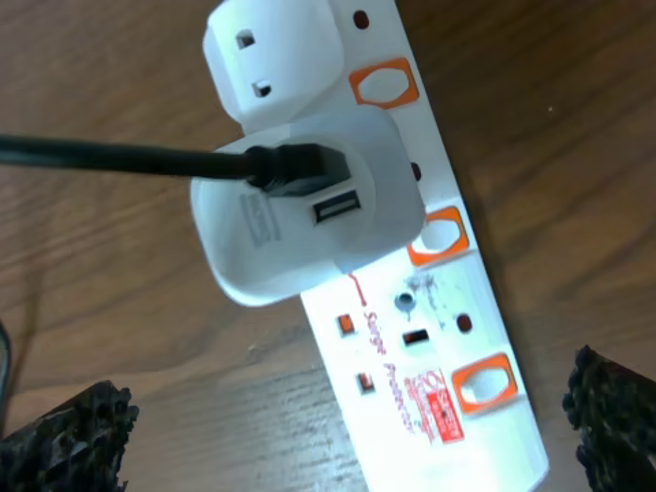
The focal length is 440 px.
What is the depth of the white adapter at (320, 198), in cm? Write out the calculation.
Physical span: about 6.5 cm
Edge pixels: (202, 238), (410, 168)
Span in the image = sqrt((410 - 202)^2 + (238 - 168)^2) = 219 px
Depth = focal length * physical span / span in the image = 440 * 6.5 / 219 = 13.1 cm
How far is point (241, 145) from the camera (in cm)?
13.3
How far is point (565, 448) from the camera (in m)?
0.17
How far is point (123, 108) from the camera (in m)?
0.20
